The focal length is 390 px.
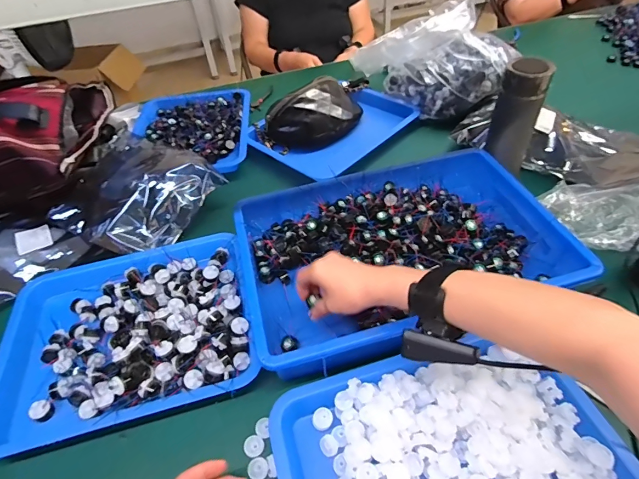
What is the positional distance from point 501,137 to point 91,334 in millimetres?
663

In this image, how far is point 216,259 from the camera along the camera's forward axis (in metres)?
0.581

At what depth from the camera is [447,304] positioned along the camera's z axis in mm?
341

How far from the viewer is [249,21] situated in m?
1.299

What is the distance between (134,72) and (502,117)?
203.4 cm

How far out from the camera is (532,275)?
0.552m

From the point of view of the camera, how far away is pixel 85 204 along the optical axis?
0.669 meters

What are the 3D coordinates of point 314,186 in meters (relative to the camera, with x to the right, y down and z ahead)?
(-0.008, -0.082, 0.595)

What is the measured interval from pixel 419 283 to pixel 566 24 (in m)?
1.405

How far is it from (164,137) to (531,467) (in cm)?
80.1

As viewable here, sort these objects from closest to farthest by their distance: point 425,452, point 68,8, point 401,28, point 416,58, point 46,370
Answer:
1. point 68,8
2. point 425,452
3. point 46,370
4. point 416,58
5. point 401,28

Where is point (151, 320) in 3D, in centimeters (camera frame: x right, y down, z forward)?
(-21.5, 10.4, 49.4)

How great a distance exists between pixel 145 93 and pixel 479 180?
7.346 ft

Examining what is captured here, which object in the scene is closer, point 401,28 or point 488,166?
point 488,166

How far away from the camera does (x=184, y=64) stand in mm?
2488

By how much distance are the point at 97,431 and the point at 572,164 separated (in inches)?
31.55

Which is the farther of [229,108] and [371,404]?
[229,108]

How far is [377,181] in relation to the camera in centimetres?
62.0

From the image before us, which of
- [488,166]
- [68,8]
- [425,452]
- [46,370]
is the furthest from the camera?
[488,166]

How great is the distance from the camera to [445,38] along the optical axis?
0.800 metres

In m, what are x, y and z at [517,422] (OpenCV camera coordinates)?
(0.199, 0.185, 0.390)

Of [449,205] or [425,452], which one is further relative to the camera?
[449,205]

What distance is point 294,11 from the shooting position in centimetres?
126.2
